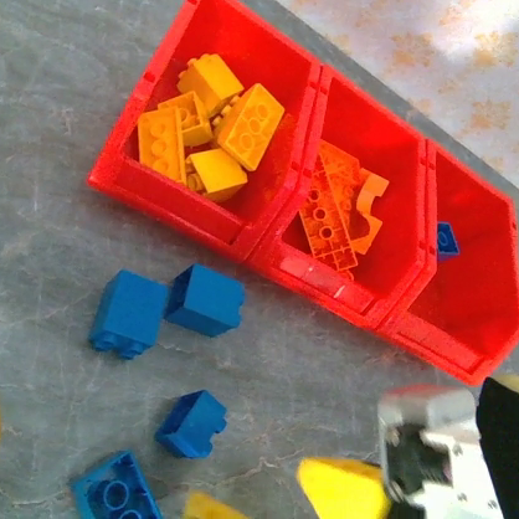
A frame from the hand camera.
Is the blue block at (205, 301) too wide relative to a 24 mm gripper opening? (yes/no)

yes

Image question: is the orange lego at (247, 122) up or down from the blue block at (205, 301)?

up

